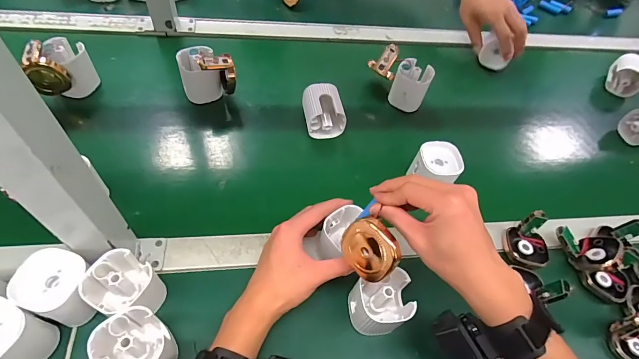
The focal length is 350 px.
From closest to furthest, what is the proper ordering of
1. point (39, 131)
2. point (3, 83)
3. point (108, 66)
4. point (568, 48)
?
point (3, 83) → point (39, 131) → point (108, 66) → point (568, 48)

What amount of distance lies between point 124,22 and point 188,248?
469mm

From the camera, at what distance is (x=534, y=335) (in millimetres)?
290

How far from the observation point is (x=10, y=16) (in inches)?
23.50

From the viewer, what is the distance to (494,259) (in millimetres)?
305

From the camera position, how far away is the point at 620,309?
1.427 feet

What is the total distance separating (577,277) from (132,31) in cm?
78.1

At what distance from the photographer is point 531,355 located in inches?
11.37

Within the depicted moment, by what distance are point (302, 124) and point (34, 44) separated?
0.374 m

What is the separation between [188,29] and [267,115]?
0.812 ft

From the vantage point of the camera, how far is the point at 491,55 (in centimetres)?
68.0

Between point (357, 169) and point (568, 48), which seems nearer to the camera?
point (357, 169)

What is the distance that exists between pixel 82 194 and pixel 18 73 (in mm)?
105

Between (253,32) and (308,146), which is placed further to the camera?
(253,32)

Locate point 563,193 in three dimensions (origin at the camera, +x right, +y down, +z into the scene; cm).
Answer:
(40.9, 2.3, 59.5)

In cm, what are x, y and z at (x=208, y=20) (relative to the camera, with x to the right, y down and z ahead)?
(-20.9, -29.9, 66.6)

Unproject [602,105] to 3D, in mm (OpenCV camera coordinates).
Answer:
(566, -148, 711)

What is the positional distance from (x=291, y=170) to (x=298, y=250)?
179 mm

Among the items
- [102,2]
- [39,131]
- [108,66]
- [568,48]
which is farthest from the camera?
[568,48]

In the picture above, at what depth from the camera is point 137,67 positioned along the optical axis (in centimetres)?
58.9

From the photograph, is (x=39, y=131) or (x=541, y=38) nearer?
(x=39, y=131)

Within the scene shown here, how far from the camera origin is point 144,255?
40.0 cm

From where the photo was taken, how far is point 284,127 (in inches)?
21.57
